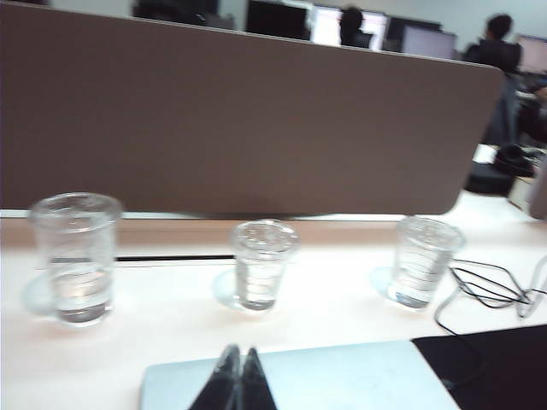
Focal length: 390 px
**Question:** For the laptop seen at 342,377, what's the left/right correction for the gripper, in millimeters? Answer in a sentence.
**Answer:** Relative to the jaws, the side-to-side position of the laptop seen at 342,377 is 76 mm right.

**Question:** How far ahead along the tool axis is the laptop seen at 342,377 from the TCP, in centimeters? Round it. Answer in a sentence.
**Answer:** Counting only the direction the gripper points, the laptop seen at 342,377 is ahead of the jaw tips by 23 cm.

